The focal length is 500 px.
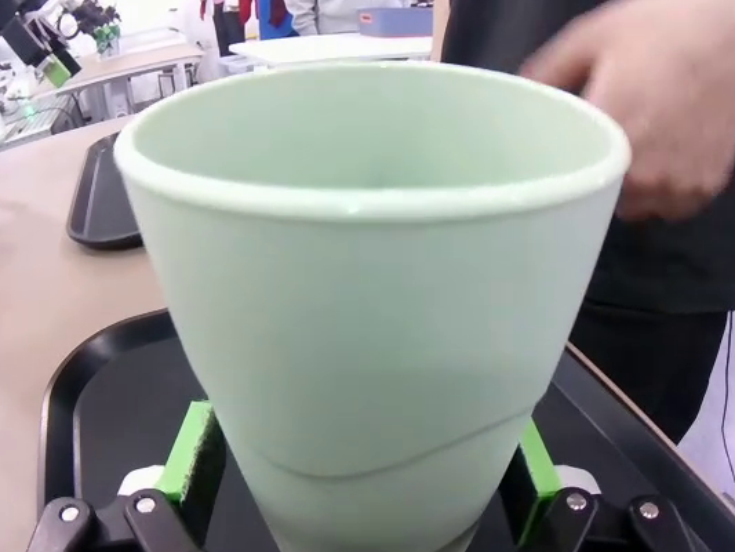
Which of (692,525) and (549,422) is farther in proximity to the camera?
(549,422)

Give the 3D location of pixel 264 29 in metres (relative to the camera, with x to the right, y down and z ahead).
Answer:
(-0.734, -1.774, 3.239)

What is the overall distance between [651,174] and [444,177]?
0.126 m

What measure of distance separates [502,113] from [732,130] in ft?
0.481

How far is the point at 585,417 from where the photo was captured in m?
0.220

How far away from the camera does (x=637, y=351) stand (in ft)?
0.995

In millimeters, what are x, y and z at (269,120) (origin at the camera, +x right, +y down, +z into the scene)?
(-22, -35, 107)

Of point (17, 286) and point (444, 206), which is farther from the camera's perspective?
point (17, 286)

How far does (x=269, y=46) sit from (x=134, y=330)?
135.0cm

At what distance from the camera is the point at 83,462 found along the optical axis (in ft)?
0.662

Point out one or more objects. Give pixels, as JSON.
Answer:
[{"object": "tumbler", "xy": [373, 298]}]

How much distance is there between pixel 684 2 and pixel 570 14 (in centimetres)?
10.7

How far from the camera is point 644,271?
282 mm

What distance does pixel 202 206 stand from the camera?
0.052 metres

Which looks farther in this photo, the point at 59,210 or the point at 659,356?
the point at 59,210

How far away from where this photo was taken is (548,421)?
22.0 cm

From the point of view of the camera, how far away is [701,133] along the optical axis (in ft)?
0.555

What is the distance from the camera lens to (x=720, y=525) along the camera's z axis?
0.504ft
